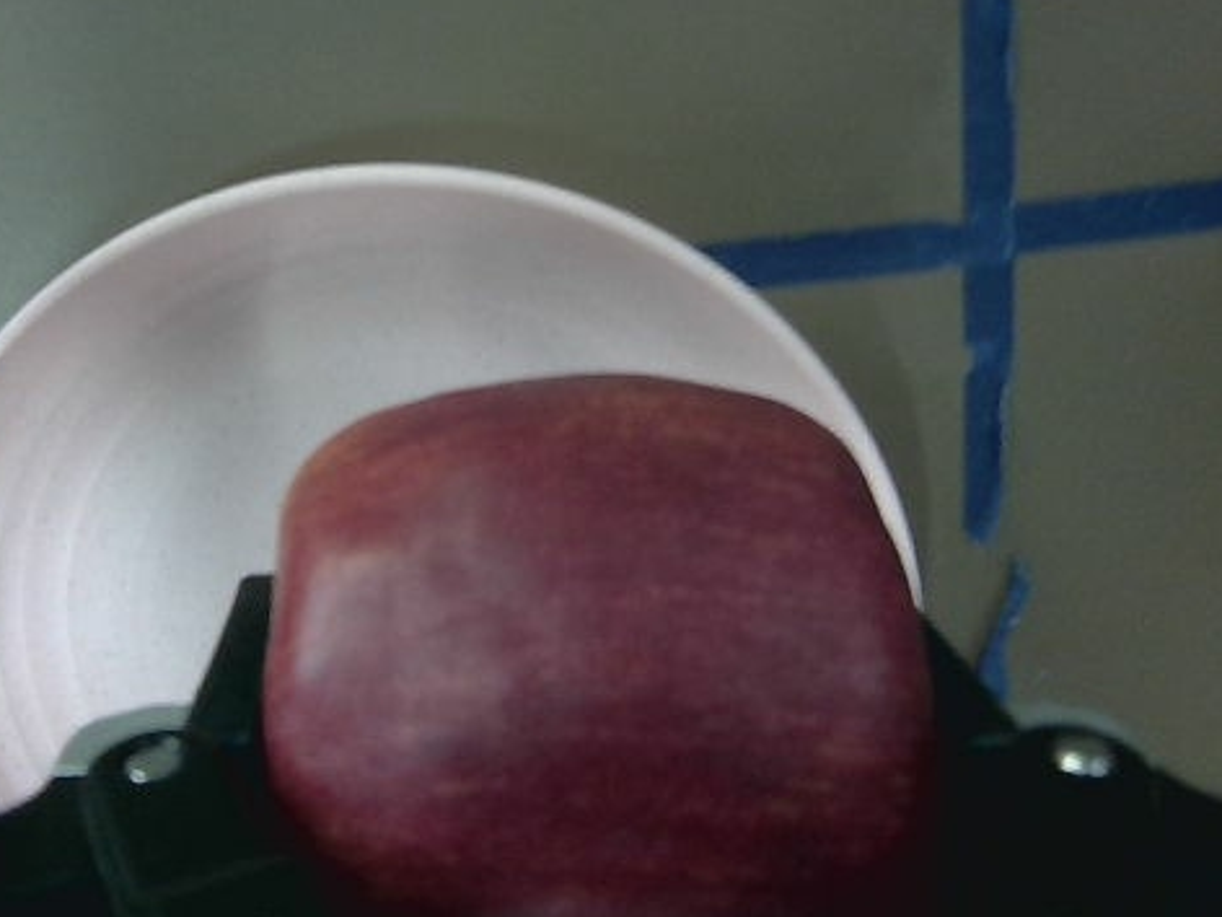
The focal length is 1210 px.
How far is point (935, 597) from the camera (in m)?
0.254
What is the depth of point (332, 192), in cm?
21.0
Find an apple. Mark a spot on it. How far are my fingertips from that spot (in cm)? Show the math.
Where the fingertips would meet: at (569, 631), depth ≈ 15.9 cm
Apple: at (601, 692), depth ≈ 11.0 cm
Ahead = object depth - fingertip depth = 11.0 - 15.9 = -4.9 cm
Right of the fingertips ≈ -0.1 cm
Down from the fingertips ≈ -0.6 cm
Total distance = sqrt(ahead^2 + right^2 + down^2) = sqrt((-4.9)^2 + (-0.1)^2 + (-0.6)^2) = 4.9 cm
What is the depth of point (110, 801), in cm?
10.0
